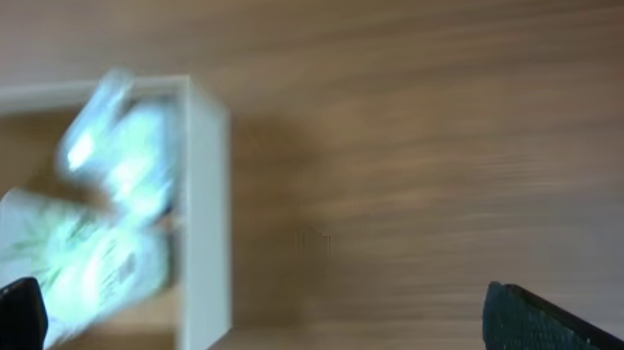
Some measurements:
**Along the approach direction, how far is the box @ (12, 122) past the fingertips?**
Something like 11.1 in.

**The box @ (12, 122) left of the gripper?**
Yes

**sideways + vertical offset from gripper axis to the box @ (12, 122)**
You'd move 8.9 in to the left and 3.1 in down.

